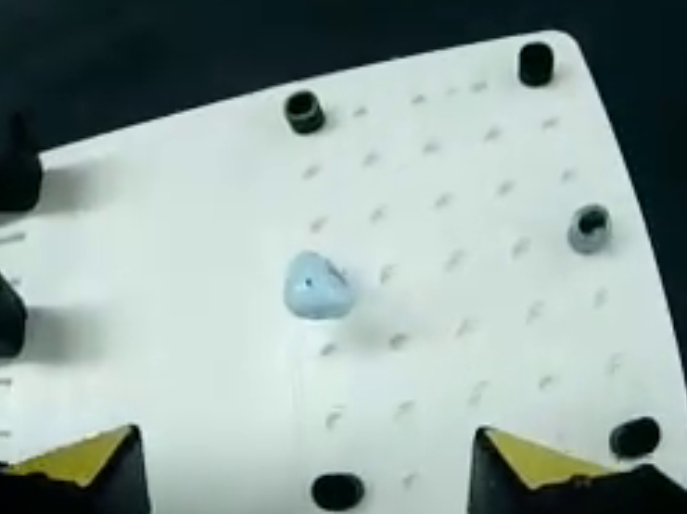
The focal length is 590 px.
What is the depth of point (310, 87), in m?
0.209
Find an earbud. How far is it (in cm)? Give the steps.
Position in the image: (315, 282)
Opposite edges: (285, 286), (354, 286)
Apparent span = 354 - 285 = 69 px
Physical span ≈ 1.8 cm
Depth = focal length × physical span / apparent span = 590 × 1.8 / 69 = 15.4 cm
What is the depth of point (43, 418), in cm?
18.4
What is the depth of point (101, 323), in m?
0.193
